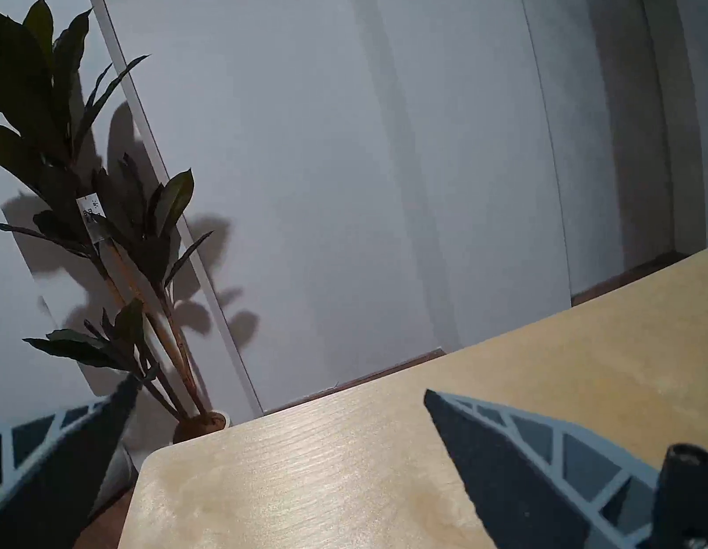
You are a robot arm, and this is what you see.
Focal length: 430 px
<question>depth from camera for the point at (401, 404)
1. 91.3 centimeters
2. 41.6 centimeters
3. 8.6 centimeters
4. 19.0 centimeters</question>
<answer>2</answer>
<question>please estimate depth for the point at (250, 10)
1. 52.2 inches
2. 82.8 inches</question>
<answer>1</answer>
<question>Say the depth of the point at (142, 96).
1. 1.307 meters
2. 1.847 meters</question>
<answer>1</answer>
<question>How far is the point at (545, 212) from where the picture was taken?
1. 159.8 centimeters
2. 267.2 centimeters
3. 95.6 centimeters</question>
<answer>1</answer>
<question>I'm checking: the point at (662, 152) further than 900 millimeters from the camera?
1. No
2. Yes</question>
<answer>2</answer>
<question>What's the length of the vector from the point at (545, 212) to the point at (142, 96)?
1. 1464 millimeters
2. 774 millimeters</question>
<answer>1</answer>
